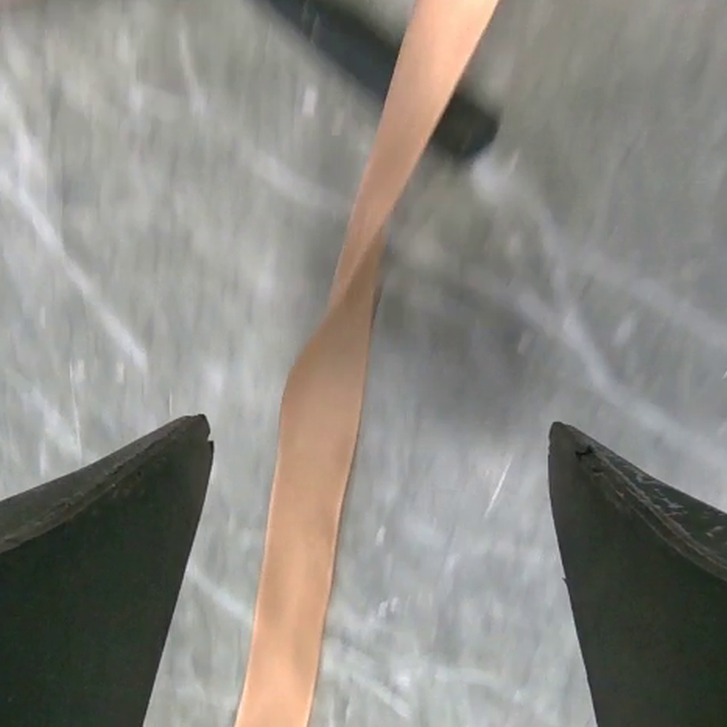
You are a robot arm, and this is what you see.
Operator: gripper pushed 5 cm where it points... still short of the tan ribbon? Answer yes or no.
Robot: Yes
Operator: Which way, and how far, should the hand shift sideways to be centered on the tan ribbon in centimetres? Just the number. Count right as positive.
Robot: 1.7
